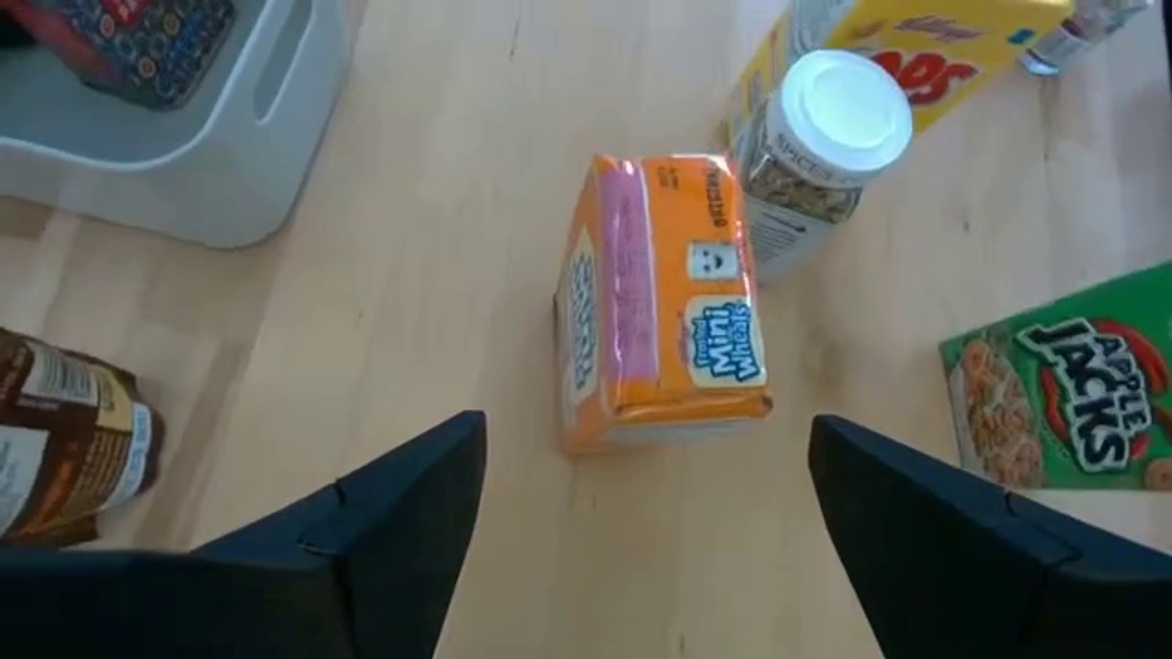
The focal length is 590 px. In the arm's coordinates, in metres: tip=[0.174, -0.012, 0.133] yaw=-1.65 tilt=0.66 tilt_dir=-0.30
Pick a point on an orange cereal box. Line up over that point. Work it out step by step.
Orange cereal box: at (661, 301)
Where the gripper would land: (559, 480)
Offset right in the picture ≈ 0.010 m
Offset up in the picture ≈ 0.036 m
Picture right, in the arm's axes = (cos(yaw), sin(yaw)) = (cos(-1.65), sin(-1.65)) = (-0.079, -0.997)
Picture up, in the arm's axes = (-sin(yaw), cos(yaw)) = (0.997, -0.079)
Move = offset right × picture right + offset up × picture up = 0.010 × (-0.079, -0.997) + 0.036 × (0.997, -0.079) = (0.035, -0.013) m
Target = tip + move = (0.174, -0.012) + (0.035, -0.013) = (0.209, -0.025) m
Distance to move = √(0.035² + (-0.013)²) = 0.037 m
Lined up already (within 0.02 m)? 0.037 ≥ 0.02, so no
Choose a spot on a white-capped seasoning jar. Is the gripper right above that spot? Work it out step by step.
White-capped seasoning jar: at (826, 136)
Where the gripper would land: (559, 480)
Offset right in the picture ≈ 0.069 m
Offset up in the picture ≈ 0.099 m
Picture right, in the arm's axes = (cos(yaw), sin(yaw)) = (cos(-1.65), sin(-1.65)) = (-0.079, -0.997)
Picture up, in the arm's axes = (-sin(yaw), cos(yaw)) = (0.997, -0.079)
Move = offset right × picture right + offset up × picture up = 0.069 × (-0.079, -0.997) + 0.099 × (0.997, -0.079) = (0.093, -0.077) m
Target = tip + move = (0.174, -0.012) + (0.093, -0.077) = (0.267, -0.089) m
Distance to move = √(0.093² + (-0.077)²) = 0.121 m
Lined up (within 0.02 m)? 0.121 ≥ 0.02, so no
